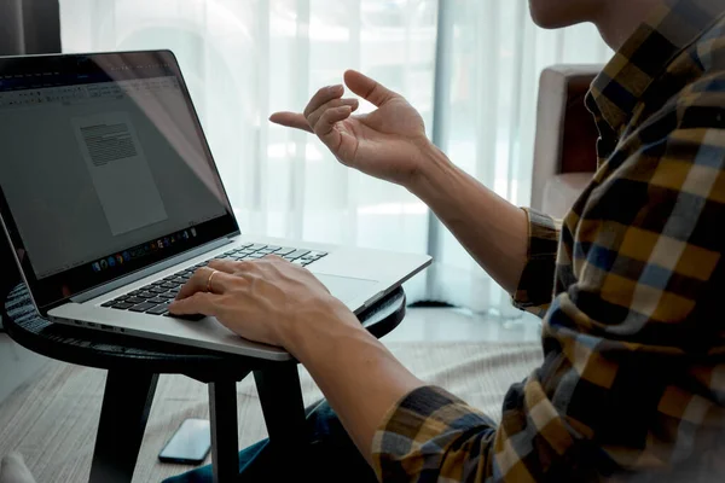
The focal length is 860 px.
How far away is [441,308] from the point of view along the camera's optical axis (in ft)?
7.96

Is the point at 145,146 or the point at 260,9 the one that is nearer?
the point at 145,146

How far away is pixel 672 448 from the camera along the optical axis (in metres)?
0.53

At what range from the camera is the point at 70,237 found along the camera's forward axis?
35.7 inches

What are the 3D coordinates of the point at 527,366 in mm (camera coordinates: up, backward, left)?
(-293, -2010, -386)

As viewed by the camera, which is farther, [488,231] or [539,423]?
[488,231]

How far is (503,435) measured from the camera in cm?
59

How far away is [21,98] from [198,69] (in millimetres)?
1303

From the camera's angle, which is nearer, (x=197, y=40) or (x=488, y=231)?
(x=488, y=231)

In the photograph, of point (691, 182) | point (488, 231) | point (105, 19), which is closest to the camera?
point (691, 182)

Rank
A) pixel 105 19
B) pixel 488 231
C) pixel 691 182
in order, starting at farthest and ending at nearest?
pixel 105 19
pixel 488 231
pixel 691 182

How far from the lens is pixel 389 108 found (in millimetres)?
1055

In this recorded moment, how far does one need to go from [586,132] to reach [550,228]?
3.68 feet

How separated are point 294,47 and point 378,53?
225mm

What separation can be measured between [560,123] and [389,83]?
1.59 ft

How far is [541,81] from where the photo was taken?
2100mm

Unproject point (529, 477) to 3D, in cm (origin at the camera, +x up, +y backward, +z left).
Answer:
(-16, -56, -11)

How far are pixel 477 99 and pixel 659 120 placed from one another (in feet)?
5.87

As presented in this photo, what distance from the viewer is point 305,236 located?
2346mm

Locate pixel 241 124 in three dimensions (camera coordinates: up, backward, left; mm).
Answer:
(305, -2246, 318)

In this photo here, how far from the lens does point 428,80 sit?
229cm

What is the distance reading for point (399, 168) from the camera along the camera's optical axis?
1020 mm

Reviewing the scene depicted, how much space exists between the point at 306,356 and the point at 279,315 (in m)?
0.05
